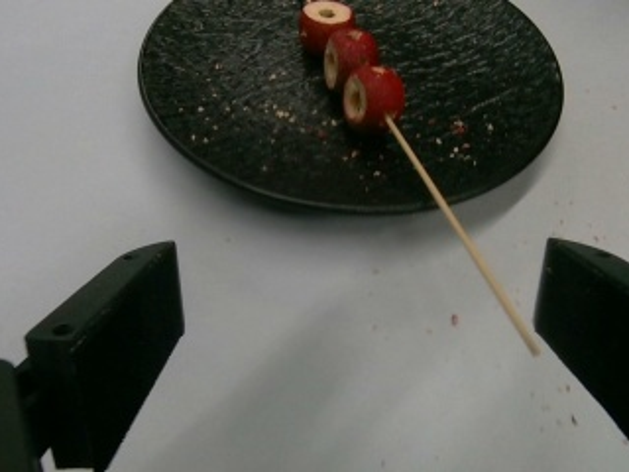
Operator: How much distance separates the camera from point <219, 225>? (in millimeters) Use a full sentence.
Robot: Point <219, 225> has a depth from the camera of 181 mm.
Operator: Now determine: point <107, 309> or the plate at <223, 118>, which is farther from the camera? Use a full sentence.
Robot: As for point <107, 309> and the plate at <223, 118>, the farther away is the plate at <223, 118>.
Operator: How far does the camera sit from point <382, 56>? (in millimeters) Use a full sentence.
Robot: Point <382, 56> lies at roughly 235 mm from the camera.
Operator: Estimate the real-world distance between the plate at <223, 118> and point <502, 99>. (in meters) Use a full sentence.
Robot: The straight-line distance between the plate at <223, 118> and point <502, 99> is 0.135 m.
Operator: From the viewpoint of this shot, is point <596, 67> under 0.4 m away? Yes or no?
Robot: yes
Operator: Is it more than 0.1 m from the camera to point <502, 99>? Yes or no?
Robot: yes
